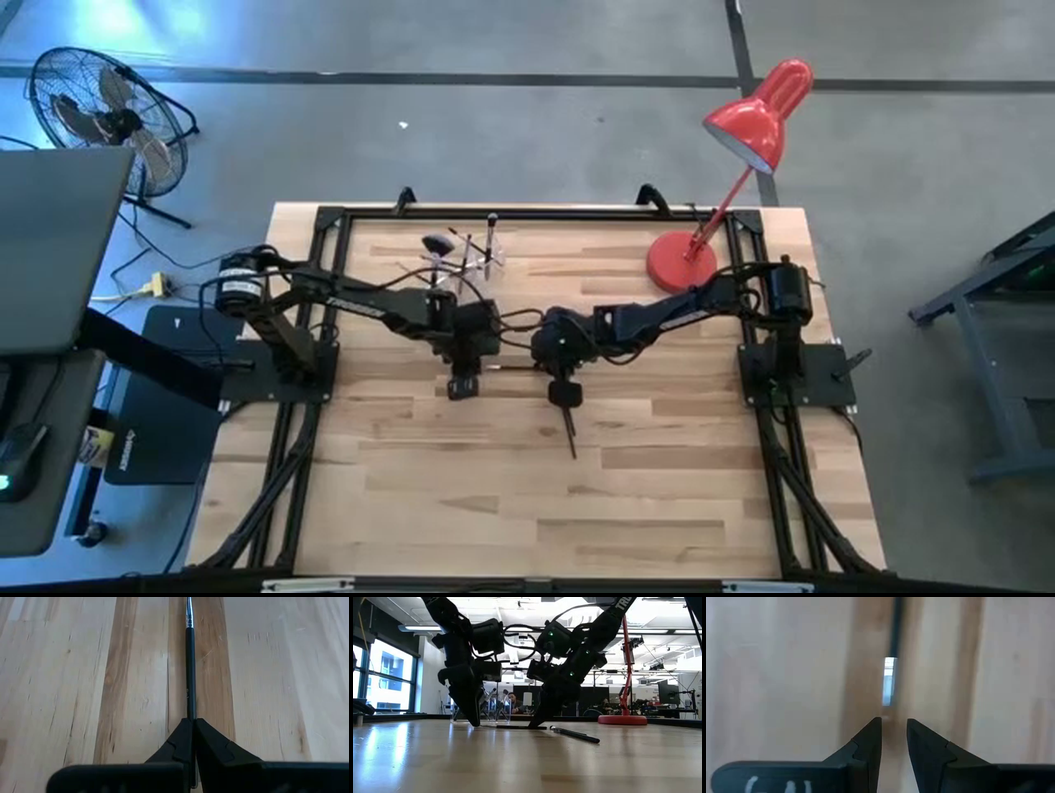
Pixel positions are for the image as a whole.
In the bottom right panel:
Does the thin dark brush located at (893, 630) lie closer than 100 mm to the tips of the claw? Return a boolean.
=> True
